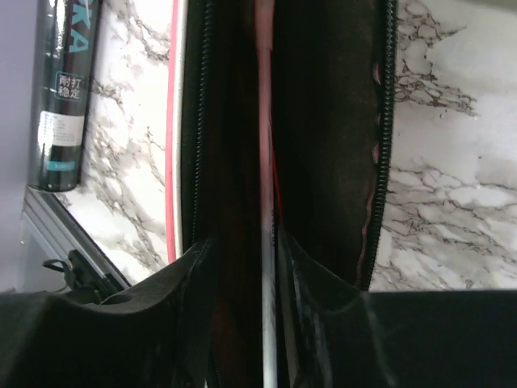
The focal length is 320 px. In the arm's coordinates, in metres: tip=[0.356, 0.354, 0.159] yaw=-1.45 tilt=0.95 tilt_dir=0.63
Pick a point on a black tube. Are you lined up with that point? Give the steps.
Black tube: pixel (67, 22)
Where the gripper would land if lowered straight down: (348, 207)
Error right in the image ≈ -0.333 m
Error up in the image ≈ 0.216 m
Image right, in the arm's axes = (cos(yaw), sin(yaw)) = (cos(-1.45), sin(-1.45)) = (0.121, -0.993)
Image up, in the arm's axes = (-sin(yaw), cos(yaw)) = (0.993, 0.121)
Move = error right × image right + error up × image up = -0.333 × (0.121, -0.993) + 0.216 × (0.993, 0.121) = (0.174, 0.357) m
Target = tip + move = (0.356, 0.354) + (0.174, 0.357) = (0.530, 0.711) m
Length of the move = √(0.174² + 0.357²) = 0.397 m
Lined up (within 0.02 m)? 0.397 ≥ 0.02, so no
